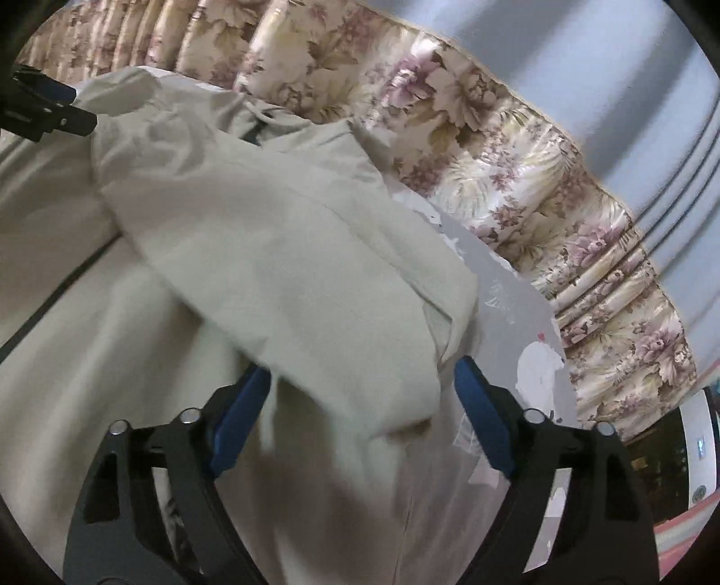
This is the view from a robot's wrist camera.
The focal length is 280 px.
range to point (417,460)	0.14m
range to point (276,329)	0.12m
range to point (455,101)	0.38m
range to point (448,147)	0.47m
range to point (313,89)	0.42m
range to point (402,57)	0.33m
